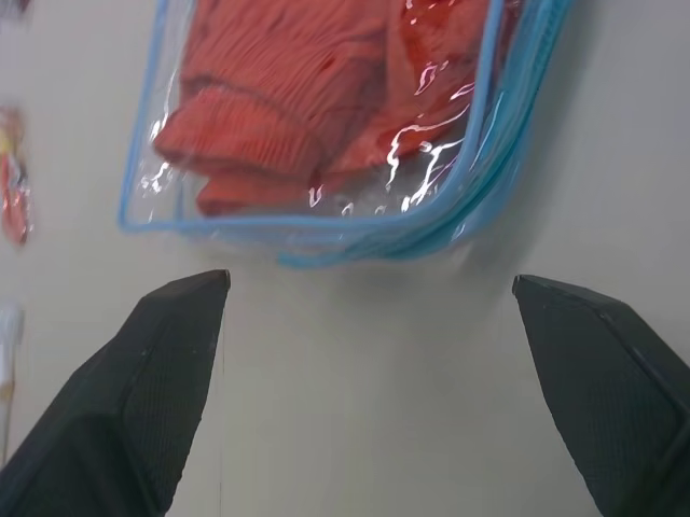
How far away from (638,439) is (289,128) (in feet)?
0.378

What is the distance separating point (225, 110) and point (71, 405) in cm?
10.7

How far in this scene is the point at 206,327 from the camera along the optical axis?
0.085 m

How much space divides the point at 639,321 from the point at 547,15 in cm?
8.7

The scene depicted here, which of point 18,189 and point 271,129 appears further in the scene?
point 18,189

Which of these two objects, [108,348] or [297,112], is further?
[297,112]

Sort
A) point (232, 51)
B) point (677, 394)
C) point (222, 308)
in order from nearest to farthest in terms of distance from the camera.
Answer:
point (677, 394) < point (222, 308) < point (232, 51)

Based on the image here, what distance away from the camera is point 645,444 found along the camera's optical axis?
2.42 inches

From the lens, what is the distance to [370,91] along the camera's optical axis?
128 millimetres

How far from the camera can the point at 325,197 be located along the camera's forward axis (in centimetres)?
13.5

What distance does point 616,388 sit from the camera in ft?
0.219

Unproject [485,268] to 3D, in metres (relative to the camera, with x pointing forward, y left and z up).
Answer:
(0.139, -0.046, -0.003)

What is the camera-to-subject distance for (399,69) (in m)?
0.125

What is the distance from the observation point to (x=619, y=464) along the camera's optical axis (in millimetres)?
66

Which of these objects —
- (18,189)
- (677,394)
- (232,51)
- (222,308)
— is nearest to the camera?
(677,394)

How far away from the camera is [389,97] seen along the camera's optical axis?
12.7cm

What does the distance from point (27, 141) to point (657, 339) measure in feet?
1.748

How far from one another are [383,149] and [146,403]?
9.5 cm

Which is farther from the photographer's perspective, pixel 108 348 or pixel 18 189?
pixel 18 189

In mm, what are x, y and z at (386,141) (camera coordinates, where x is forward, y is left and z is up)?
(127, -12, 35)

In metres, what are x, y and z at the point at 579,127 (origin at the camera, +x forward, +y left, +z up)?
(0.121, -0.067, 0.038)

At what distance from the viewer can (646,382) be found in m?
0.061

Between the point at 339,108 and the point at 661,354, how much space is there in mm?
103
